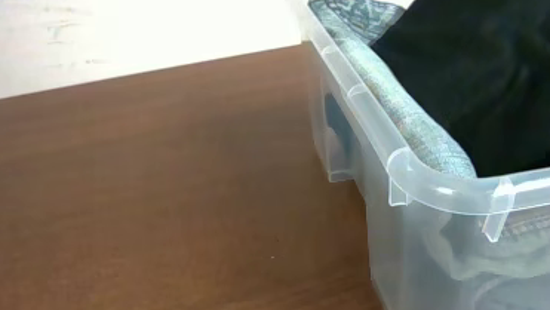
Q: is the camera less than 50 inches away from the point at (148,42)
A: Yes.
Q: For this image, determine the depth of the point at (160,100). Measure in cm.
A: 53.2 centimeters.
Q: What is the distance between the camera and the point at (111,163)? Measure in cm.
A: 43.7 centimeters.
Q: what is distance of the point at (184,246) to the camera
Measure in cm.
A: 34.0 centimeters.
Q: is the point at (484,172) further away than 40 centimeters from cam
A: No.
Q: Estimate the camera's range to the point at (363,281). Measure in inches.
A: 11.8 inches.
